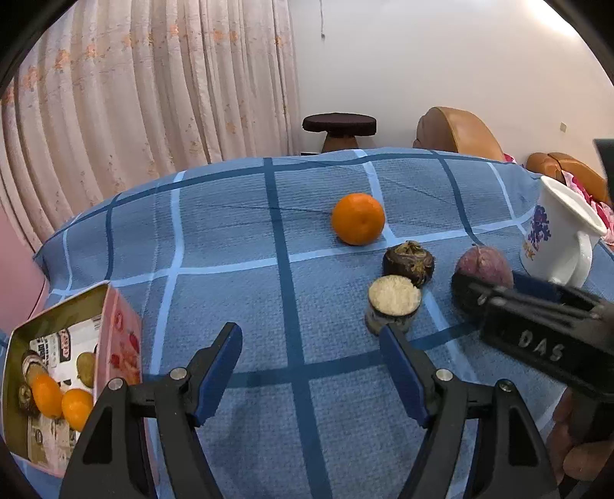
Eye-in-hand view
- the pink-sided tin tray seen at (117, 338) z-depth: 0.117 meters
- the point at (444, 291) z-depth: 0.170 meters
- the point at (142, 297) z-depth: 0.181 meters
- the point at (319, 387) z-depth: 0.127 meters
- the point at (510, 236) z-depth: 0.217 meters
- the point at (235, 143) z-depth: 1.403 meters
